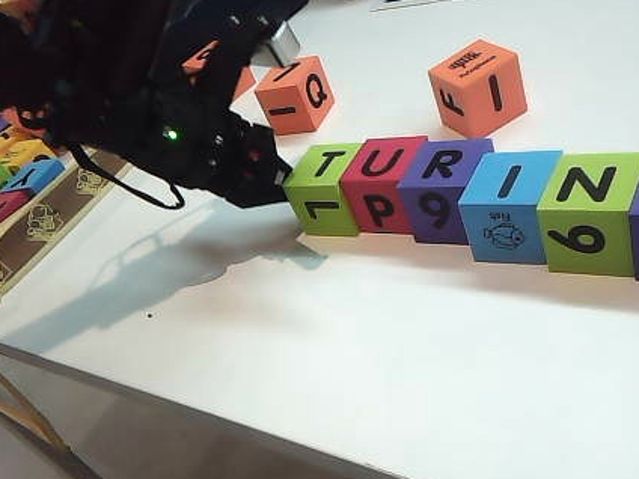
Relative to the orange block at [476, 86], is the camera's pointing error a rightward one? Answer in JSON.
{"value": "no"}
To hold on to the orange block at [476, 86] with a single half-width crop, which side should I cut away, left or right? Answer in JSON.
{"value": "left"}
